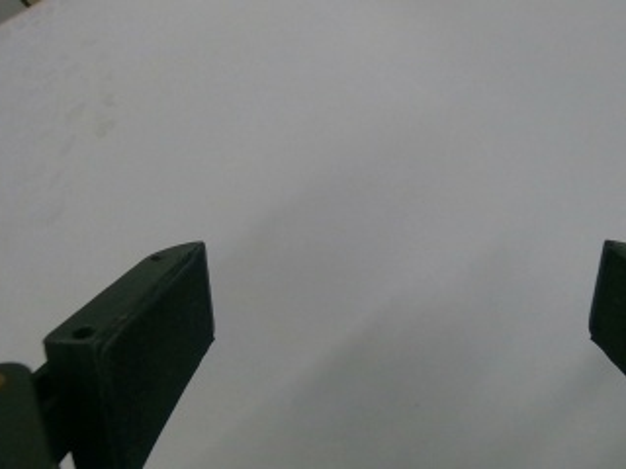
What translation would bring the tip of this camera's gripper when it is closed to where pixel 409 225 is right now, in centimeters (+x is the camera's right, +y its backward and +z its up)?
(1.5, -4.3, 1.1)

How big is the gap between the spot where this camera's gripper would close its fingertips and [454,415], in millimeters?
51

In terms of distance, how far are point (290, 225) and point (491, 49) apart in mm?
120

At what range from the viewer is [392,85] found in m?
0.19

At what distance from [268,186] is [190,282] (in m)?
0.10

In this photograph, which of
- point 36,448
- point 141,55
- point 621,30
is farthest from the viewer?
point 141,55

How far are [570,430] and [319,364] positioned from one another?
0.249ft

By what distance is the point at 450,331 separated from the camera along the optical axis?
0.13 m

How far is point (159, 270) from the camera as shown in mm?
83

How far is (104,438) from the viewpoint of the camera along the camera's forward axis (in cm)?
6.4

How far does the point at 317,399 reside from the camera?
136 millimetres

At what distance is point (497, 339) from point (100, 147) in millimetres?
213

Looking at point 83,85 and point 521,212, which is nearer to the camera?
point 521,212

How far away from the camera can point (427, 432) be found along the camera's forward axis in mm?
121

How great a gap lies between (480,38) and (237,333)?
6.56 inches

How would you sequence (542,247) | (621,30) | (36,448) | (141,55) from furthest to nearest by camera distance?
1. (141,55)
2. (621,30)
3. (542,247)
4. (36,448)

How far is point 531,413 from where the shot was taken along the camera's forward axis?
0.12 metres

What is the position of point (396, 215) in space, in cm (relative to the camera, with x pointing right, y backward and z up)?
(3.2, -15.8, 0.7)

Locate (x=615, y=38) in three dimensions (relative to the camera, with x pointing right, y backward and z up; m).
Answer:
(0.127, -0.166, 0.083)

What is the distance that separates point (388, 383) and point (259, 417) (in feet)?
0.14

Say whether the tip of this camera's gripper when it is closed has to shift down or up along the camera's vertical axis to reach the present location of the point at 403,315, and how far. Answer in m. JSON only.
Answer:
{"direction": "down", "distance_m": 0.020}

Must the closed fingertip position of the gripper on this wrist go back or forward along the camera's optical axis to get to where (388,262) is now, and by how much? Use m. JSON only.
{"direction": "forward", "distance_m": 0.039}

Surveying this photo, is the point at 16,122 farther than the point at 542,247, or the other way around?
the point at 16,122

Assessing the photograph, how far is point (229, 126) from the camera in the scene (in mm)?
211

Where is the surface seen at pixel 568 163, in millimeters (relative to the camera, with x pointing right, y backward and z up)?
(93, -146, 26)

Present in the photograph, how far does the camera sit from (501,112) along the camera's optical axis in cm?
16.6

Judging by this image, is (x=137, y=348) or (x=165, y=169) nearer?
(x=137, y=348)
